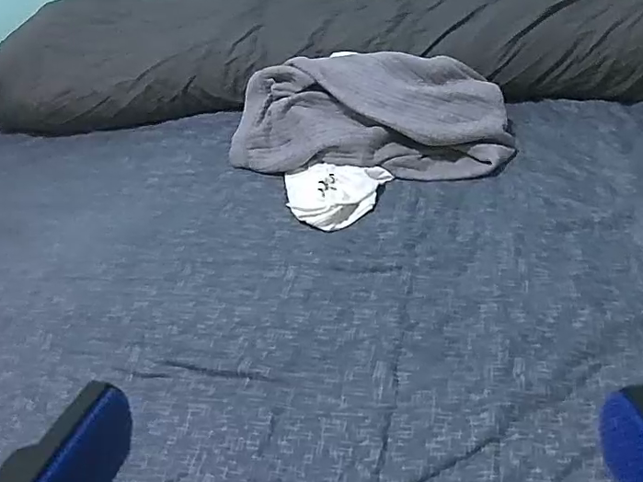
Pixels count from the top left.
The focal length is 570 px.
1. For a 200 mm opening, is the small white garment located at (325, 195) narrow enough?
Yes.
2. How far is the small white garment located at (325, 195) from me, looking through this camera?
784 mm.
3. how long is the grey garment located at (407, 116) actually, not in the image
426 mm.
